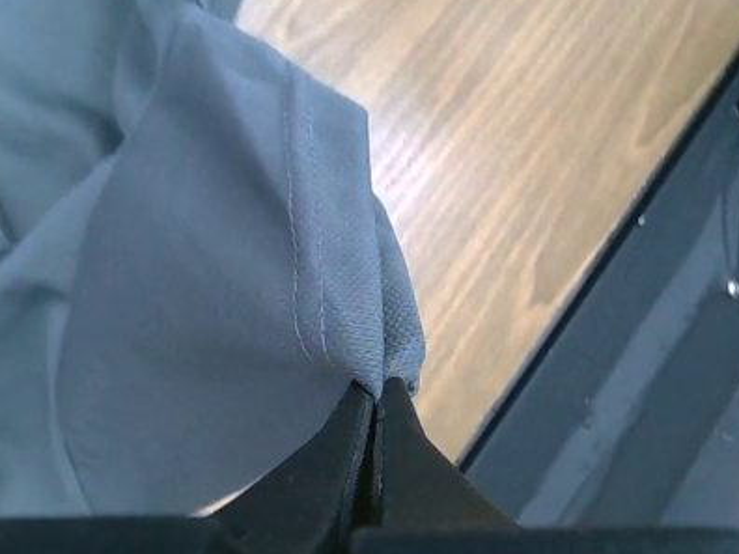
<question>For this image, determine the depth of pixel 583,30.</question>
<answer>37.0 centimetres</answer>
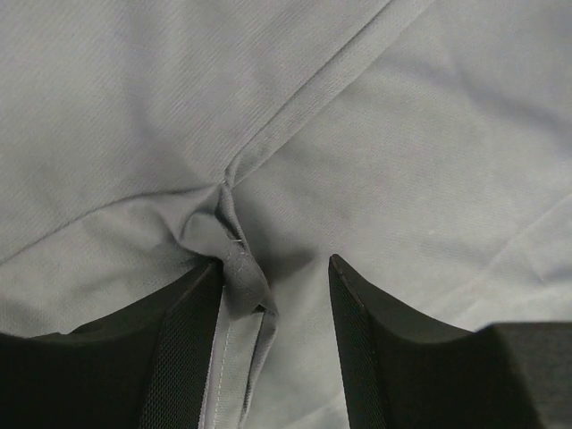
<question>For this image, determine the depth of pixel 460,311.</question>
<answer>21.0 centimetres</answer>
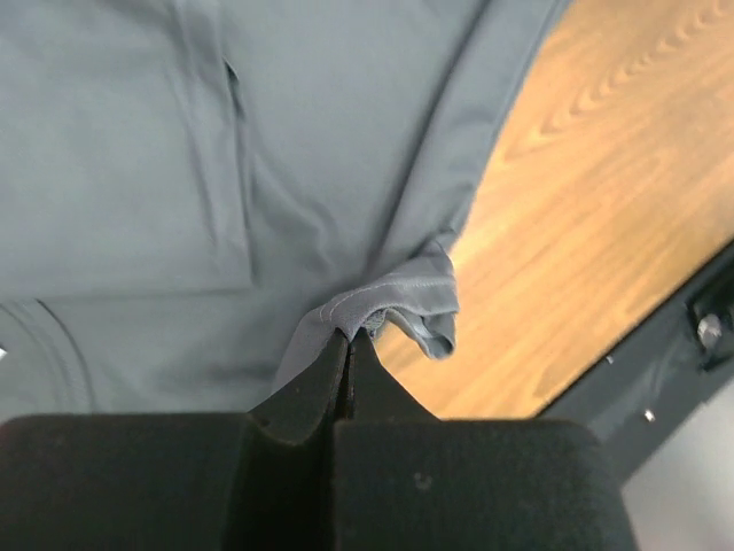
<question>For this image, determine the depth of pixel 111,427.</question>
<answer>3.3 centimetres</answer>
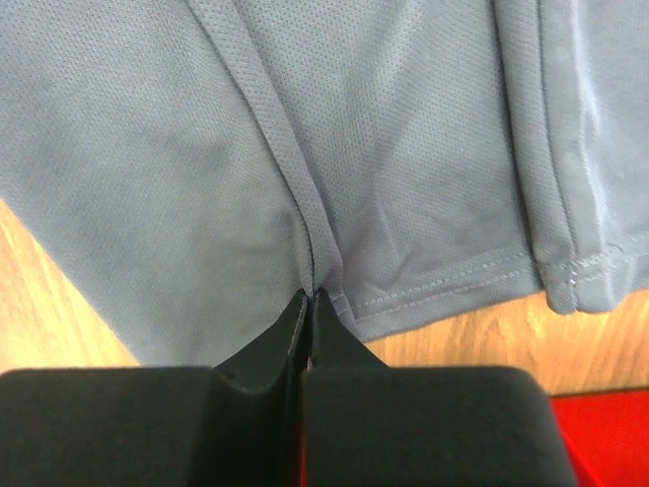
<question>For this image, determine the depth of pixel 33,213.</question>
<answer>13.3 centimetres</answer>
